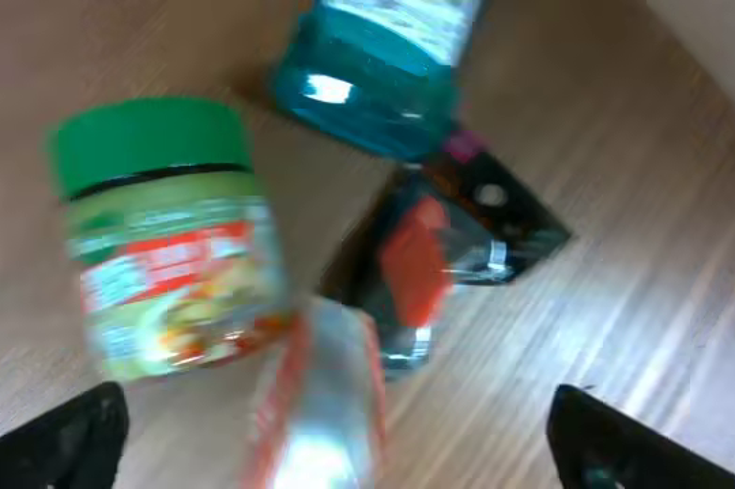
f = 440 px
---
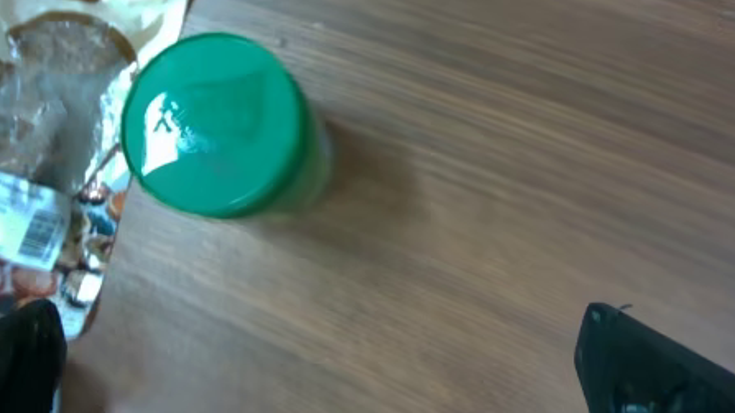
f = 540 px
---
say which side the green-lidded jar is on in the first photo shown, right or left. left
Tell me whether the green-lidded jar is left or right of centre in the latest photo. left
